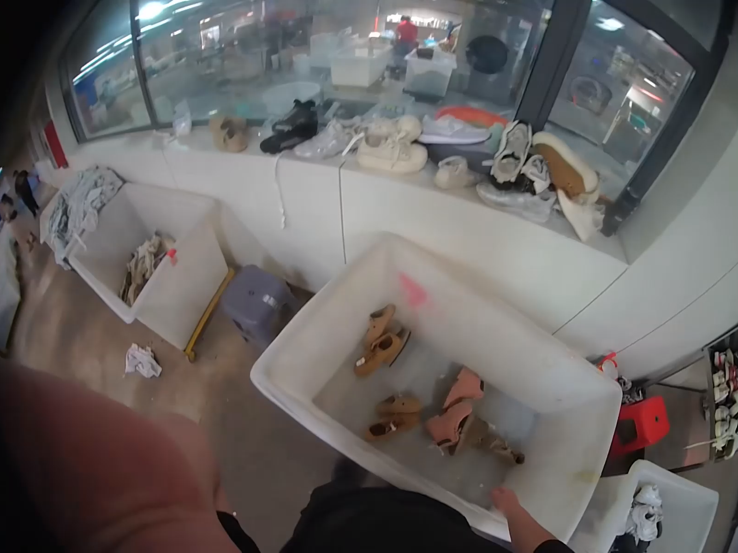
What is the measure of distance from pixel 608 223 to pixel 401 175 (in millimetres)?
839

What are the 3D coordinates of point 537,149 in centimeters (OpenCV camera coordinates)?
(55.6, -44.5, 76.9)

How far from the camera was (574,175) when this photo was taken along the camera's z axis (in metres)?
0.683

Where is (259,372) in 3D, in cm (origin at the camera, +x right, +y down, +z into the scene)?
(-36.5, 30.4, 83.2)

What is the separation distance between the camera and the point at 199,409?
147.1 centimetres

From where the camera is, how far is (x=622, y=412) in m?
1.041

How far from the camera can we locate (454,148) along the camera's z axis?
3.027 ft

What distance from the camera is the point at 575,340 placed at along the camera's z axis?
4.298 ft

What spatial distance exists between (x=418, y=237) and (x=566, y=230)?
570 millimetres

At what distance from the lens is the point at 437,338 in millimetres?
1269

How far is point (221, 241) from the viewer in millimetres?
1734

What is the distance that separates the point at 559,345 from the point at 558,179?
650 mm

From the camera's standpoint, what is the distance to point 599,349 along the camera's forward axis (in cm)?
132.8

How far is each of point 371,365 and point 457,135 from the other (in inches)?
45.26

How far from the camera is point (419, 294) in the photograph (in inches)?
49.08

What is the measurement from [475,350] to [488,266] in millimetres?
402

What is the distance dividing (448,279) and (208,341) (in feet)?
5.521

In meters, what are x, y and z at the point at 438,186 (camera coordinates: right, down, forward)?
(0.231, -0.310, 0.915)
